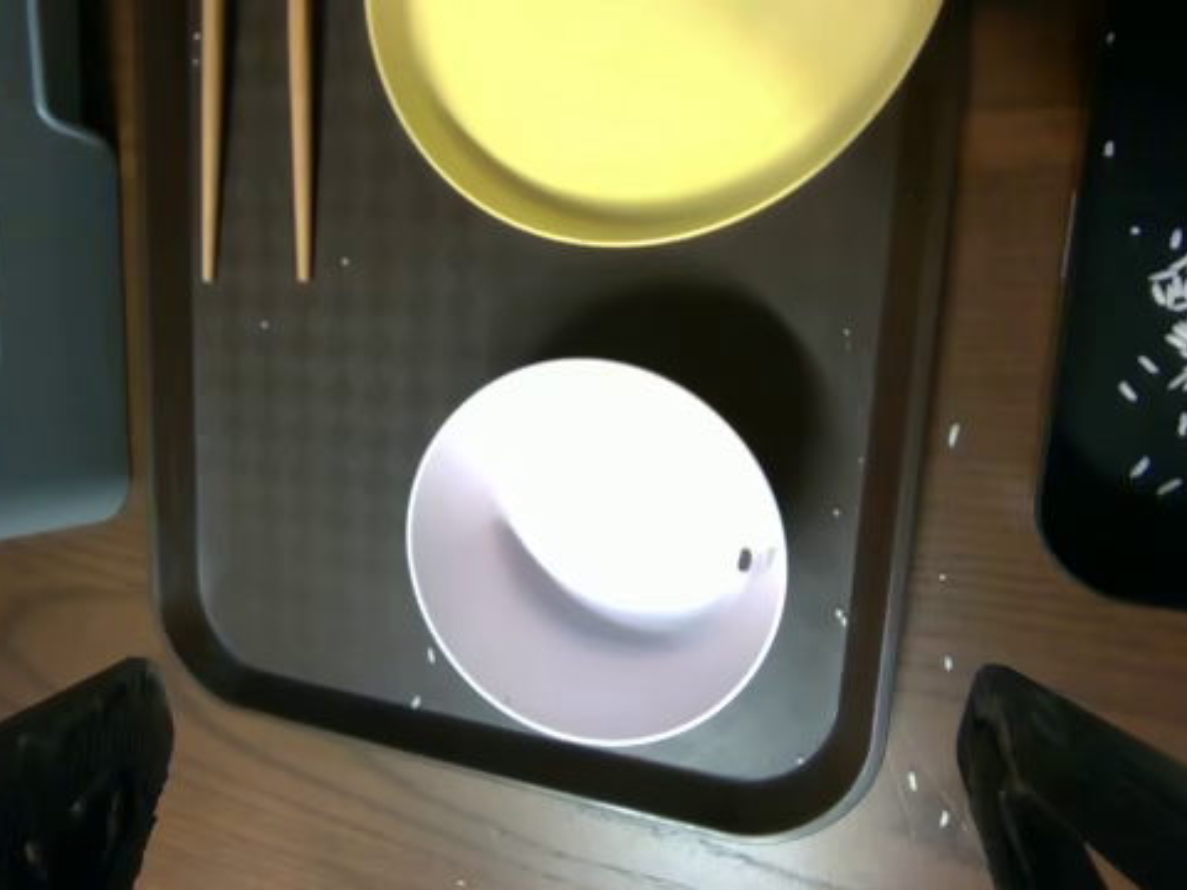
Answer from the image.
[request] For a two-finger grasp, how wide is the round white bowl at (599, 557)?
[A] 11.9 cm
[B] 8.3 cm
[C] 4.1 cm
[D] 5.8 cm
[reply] A
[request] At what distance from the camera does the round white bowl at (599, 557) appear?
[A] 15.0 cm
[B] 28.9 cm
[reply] B
